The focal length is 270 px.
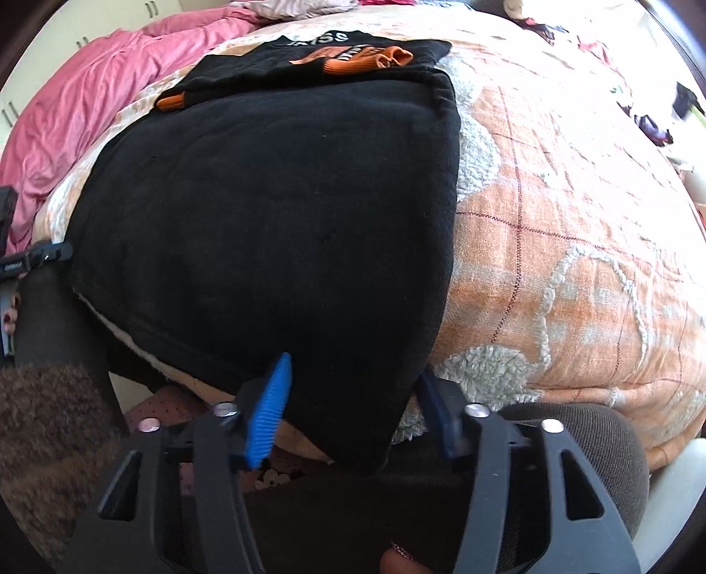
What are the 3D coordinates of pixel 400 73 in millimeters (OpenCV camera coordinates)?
(41, -179, 168)

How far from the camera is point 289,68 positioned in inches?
6.89

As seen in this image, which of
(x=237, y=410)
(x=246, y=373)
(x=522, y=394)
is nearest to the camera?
(x=237, y=410)

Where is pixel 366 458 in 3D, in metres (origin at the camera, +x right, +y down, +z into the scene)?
(0.007, 0.076, 0.105)

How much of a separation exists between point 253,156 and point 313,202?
5.9 centimetres

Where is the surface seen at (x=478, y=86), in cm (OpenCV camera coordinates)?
(11.1, -17.8, 16.7)

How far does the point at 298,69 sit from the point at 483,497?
11.06 inches

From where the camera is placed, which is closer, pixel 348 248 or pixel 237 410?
pixel 237 410

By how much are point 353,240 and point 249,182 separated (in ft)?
0.24

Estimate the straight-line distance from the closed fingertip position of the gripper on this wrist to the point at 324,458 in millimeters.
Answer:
75

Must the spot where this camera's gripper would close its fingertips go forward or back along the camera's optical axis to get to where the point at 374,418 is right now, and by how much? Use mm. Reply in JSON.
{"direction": "back", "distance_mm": 28}

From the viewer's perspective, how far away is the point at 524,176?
118 mm

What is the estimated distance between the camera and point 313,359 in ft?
0.36

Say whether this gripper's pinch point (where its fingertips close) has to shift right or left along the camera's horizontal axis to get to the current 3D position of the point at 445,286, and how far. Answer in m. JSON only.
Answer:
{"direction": "right", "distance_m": 0.035}

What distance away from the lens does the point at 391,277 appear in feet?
0.35

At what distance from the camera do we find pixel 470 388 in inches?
3.92

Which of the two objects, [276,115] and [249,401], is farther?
[276,115]

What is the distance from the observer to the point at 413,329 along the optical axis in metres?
0.10

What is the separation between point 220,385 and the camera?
12.8 centimetres

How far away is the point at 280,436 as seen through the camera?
157 mm

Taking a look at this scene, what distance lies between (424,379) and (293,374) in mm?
55

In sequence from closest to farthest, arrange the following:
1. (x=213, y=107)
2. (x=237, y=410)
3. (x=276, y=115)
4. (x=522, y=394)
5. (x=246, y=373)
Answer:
(x=237, y=410) < (x=522, y=394) < (x=246, y=373) < (x=276, y=115) < (x=213, y=107)

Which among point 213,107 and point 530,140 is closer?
point 530,140

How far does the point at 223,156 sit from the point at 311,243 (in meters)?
0.10

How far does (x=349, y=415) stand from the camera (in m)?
0.10

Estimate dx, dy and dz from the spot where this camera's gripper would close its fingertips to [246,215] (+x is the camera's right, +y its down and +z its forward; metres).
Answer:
(-0.055, -0.075, 0.000)

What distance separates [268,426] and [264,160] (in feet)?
0.45
